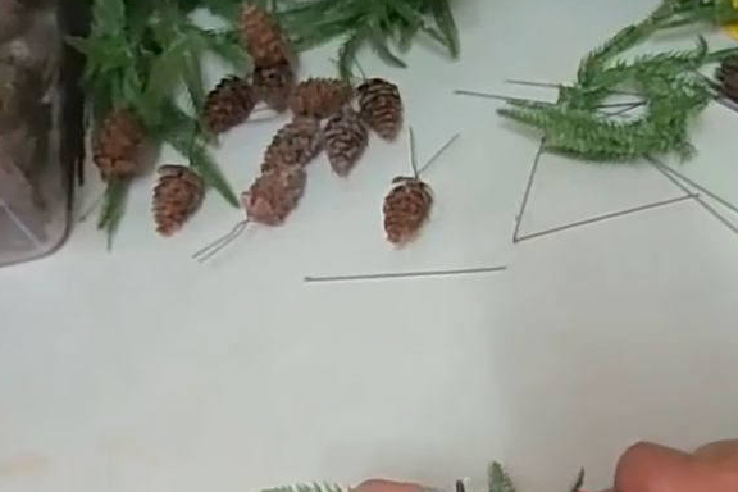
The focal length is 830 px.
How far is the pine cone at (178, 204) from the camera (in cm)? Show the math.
Opposite edges: (167, 164), (167, 236)
Physical span ≈ 3.8 cm
Apparent span = 236 - 164 = 72 px
Distance from the camera = focal length · physical span / apparent span = 830 · 3.8 / 72 = 43.8 cm
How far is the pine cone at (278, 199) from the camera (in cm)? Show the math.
Opposite edges: (298, 165), (252, 221)
Physical span ≈ 3.8 cm
Apparent span = √((298 - 252)² + (221 - 165)²) = 72 px
Distance from the camera = focal length · physical span / apparent span = 830 · 3.8 / 72 = 43.8 cm
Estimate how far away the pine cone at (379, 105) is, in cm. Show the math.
Opposite edges: (381, 78), (381, 138)
Physical span ≈ 3.3 cm
Apparent span = 138 - 78 = 60 px
Distance from the camera = focal length · physical span / apparent span = 830 · 3.3 / 60 = 45.6 cm
